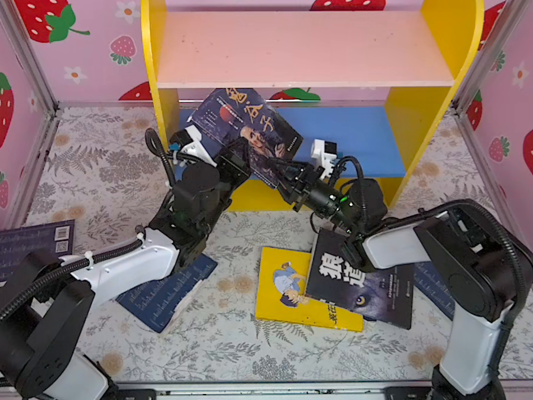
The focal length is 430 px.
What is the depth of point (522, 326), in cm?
85.2
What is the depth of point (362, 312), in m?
0.84
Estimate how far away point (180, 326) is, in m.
0.85
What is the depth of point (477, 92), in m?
1.22
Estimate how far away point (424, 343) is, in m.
0.83
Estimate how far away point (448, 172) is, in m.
1.09
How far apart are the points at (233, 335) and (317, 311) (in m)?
0.17
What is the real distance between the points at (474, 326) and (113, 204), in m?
0.77
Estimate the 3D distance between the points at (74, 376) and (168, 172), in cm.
29.2
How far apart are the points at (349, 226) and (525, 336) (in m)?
0.42
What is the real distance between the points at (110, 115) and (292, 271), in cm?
66.9
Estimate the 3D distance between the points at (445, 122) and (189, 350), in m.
0.90
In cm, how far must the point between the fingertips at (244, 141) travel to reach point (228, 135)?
3.6
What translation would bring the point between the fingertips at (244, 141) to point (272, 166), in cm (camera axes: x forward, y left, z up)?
0.0, -5.5, -4.9
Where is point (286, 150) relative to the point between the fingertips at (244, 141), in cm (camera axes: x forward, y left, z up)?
4.1, -8.6, -1.8
